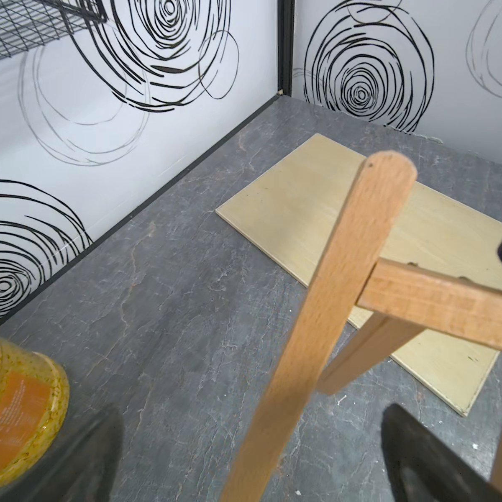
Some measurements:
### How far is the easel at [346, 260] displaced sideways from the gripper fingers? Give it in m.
0.035 m right

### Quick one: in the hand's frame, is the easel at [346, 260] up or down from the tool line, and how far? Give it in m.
0.038 m up

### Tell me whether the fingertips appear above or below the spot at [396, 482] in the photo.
Above

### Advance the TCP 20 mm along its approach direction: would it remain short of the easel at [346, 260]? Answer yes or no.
Yes

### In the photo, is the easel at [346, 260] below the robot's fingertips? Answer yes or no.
No

